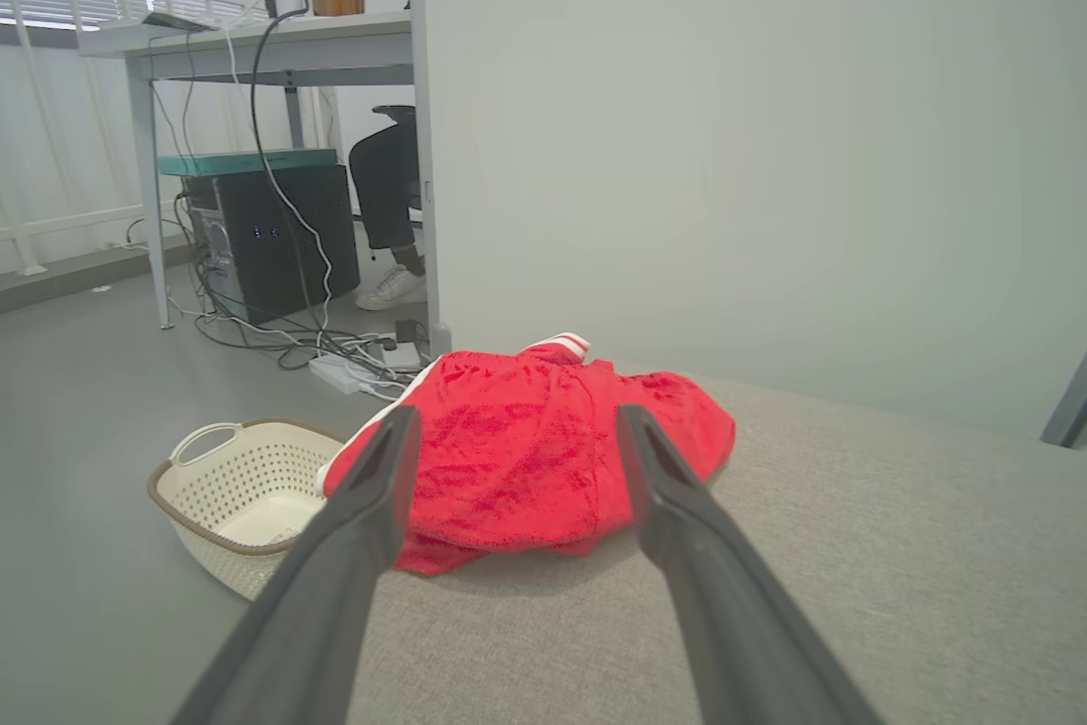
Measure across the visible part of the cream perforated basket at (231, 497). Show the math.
Actual size ≈ 23.2 cm
Opposite edges: (191, 553), (287, 421)
Size in the image = √((287 - 191)² + (553 - 421)²) = 163 px
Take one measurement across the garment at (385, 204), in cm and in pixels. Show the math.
Actual size ≈ 33.6 cm
Opposite edges: (382, 130), (388, 248)
Size in the image = √((388 - 382)² + (248 - 130)²) = 118 px
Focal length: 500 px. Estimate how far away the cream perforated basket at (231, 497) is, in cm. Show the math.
Depth = focal length · actual size / size in the image = 500 · 23.2 / 163 = 71.2 cm
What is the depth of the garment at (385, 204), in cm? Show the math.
Depth = focal length · actual size / size in the image = 500 · 33.6 / 118 = 142.4 cm
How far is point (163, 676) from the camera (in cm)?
52.8
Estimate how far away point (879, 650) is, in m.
0.237
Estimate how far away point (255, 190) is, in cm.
137.9
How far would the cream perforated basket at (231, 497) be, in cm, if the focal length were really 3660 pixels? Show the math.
Depth = focal length · actual size / size in the image = 3660 · 23.2 / 163 = 520.9 cm
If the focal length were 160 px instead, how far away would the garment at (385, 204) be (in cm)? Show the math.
Depth = focal length · actual size / size in the image = 160 · 33.6 / 118 = 45.6 cm
